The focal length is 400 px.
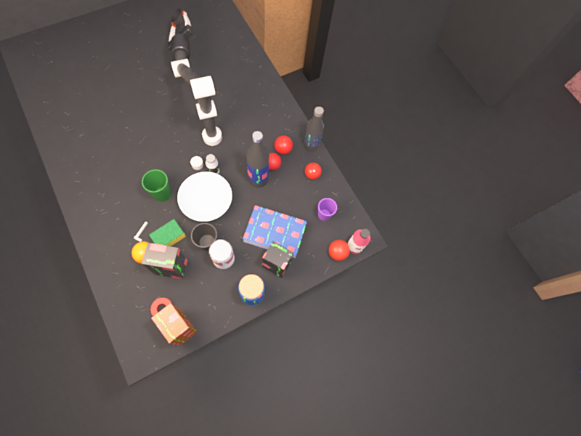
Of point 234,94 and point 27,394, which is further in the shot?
point 27,394

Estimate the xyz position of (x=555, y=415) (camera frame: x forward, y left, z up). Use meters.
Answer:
(2.026, -1.361, -1.011)

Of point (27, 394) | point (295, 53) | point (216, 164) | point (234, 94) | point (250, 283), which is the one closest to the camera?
point (250, 283)

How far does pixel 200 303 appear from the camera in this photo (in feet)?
4.320

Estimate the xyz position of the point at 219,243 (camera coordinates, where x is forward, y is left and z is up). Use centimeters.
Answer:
(127.8, 22.9, -8.3)

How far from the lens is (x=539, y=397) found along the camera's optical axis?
80.77 inches

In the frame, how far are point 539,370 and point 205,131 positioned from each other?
2.090 metres

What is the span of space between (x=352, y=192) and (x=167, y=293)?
0.756m

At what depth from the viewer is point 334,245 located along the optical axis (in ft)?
4.445

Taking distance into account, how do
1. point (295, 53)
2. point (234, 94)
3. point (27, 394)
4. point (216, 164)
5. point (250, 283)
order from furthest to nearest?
1. point (295, 53)
2. point (27, 394)
3. point (234, 94)
4. point (216, 164)
5. point (250, 283)

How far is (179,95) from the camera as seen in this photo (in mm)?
1592

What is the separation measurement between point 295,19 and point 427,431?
2.298 m

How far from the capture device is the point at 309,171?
1457 mm

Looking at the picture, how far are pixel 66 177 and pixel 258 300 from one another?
33.12 inches

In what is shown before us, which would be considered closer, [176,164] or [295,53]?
[176,164]

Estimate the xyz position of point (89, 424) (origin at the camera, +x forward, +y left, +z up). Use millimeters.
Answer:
(1875, 953, -980)

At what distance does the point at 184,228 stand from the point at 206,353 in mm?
900

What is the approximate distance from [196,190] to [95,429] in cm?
131.4

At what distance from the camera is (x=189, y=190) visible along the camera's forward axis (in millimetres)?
1427

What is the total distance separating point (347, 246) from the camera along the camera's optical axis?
4.456 feet

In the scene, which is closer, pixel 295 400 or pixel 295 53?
pixel 295 400

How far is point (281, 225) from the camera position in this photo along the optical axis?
1.393 meters

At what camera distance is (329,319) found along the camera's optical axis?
83.34 inches
